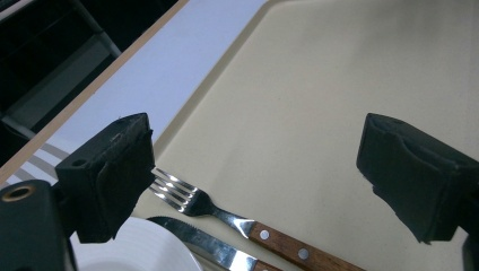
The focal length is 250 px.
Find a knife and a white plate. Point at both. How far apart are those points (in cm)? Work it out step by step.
Knife: pixel (207, 245), depth ≈ 17.6 cm
White plate: pixel (145, 248), depth ≈ 16.3 cm
Offset across the image ≈ 4.0 cm
Depth offset = 17.6 - 16.3 = 1.3 cm
Total distance = √(offset across the image² + depth offset²) = √(4.0² + 1.3²) = 4.2 cm
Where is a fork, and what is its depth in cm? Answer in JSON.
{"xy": [182, 194], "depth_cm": 21.4}
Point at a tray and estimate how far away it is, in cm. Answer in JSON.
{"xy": [328, 61], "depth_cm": 26.4}
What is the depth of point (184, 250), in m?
0.150
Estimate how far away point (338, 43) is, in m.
0.279
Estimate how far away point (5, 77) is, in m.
1.310
